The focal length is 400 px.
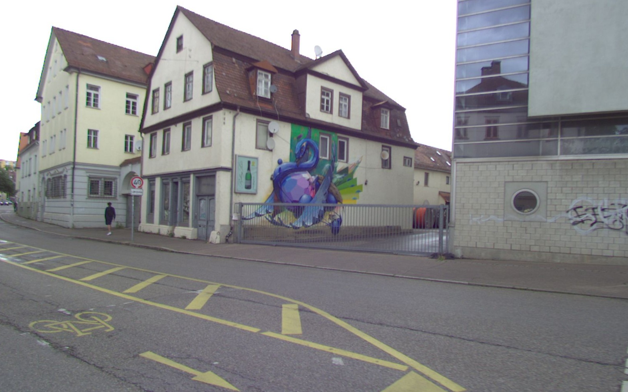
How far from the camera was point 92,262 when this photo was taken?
12795mm

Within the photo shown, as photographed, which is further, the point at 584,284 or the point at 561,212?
the point at 561,212

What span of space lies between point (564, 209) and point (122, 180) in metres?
27.7

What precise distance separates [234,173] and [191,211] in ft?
11.9

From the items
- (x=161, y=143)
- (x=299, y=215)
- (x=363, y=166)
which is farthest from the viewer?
(x=363, y=166)

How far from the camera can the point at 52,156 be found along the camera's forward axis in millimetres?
32687

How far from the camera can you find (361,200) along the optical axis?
1026 inches

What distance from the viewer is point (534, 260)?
14023 mm

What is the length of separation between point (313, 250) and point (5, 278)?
36.3ft

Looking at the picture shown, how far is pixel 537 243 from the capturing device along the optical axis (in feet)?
46.0

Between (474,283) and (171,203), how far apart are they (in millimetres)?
18352

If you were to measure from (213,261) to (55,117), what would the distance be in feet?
87.0

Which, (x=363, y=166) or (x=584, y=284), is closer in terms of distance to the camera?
(x=584, y=284)

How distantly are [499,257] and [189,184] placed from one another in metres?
15.8

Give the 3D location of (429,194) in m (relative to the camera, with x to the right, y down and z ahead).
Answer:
(13.84, -0.22, 48.26)

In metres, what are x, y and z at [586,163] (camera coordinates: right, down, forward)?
(9.14, -1.06, 13.55)

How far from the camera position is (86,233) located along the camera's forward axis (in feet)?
88.9

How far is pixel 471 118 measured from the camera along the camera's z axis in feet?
57.9

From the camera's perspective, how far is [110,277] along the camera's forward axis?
9764 mm

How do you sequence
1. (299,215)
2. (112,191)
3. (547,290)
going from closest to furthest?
(547,290)
(299,215)
(112,191)

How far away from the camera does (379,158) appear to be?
90.2 feet

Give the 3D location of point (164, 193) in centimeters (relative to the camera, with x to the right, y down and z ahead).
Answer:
(-921, -14, 2444)

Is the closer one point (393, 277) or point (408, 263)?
point (393, 277)
